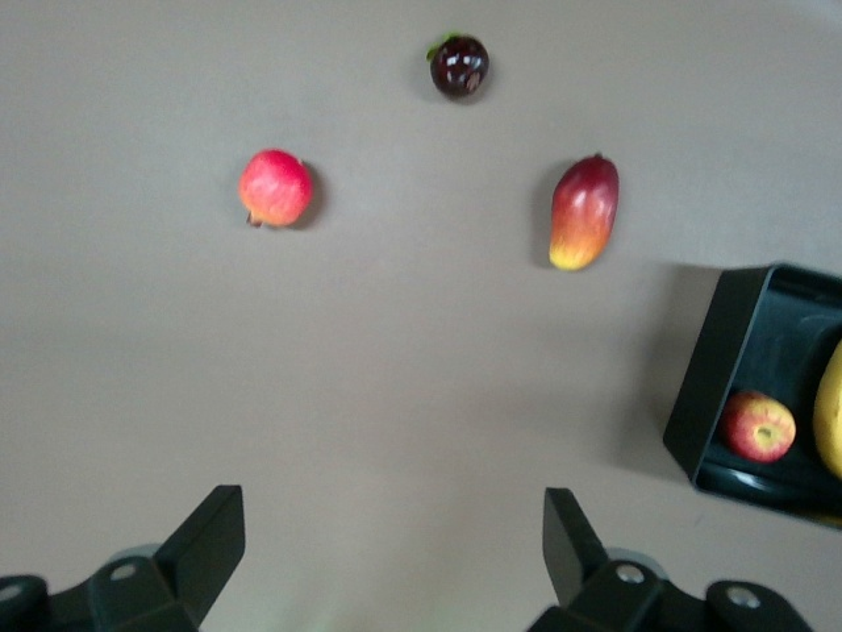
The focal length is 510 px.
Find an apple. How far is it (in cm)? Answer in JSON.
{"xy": [758, 425], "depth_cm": 53.3}
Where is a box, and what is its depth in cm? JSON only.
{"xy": [717, 374], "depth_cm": 52.0}
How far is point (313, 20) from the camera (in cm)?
56.2
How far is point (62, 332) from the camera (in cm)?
63.4
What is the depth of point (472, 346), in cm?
60.6
